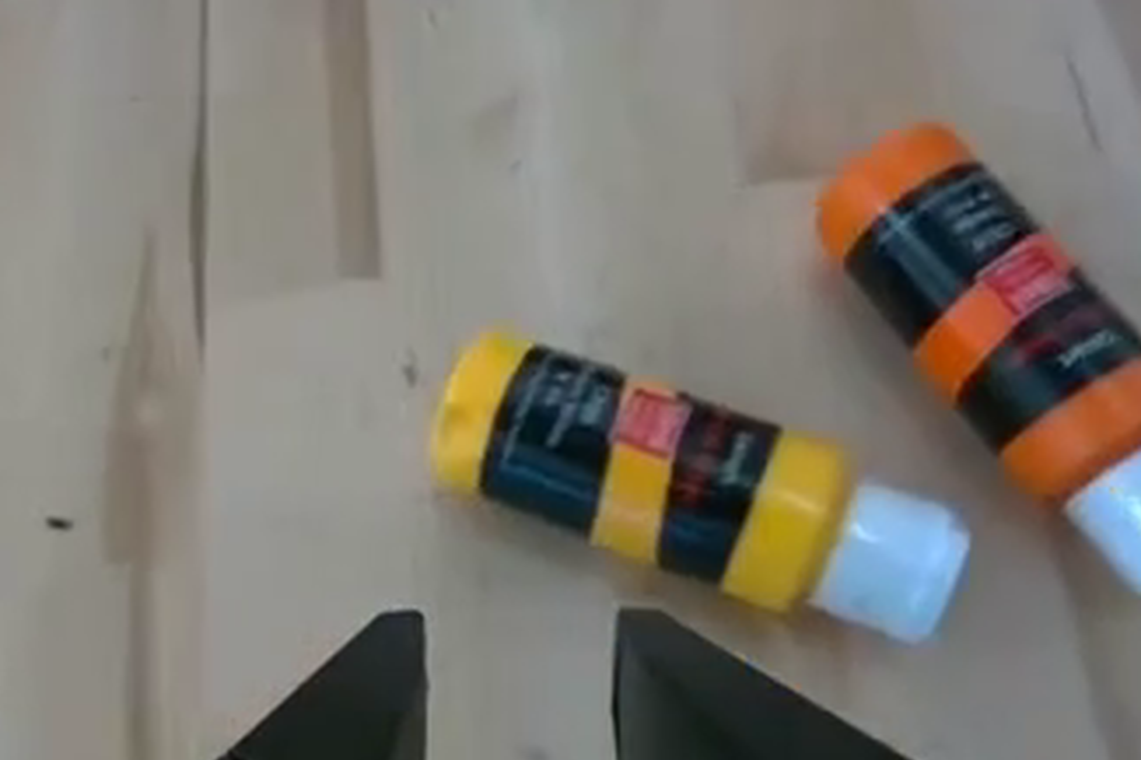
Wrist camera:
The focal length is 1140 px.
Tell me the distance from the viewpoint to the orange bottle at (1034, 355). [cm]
about 20.9 cm
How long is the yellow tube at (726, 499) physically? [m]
about 0.098 m
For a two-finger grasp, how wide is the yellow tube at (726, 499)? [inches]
about 1.2 in
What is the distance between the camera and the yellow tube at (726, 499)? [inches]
about 8.1 in
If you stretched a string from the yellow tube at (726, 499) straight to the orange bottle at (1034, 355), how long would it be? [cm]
about 6.4 cm
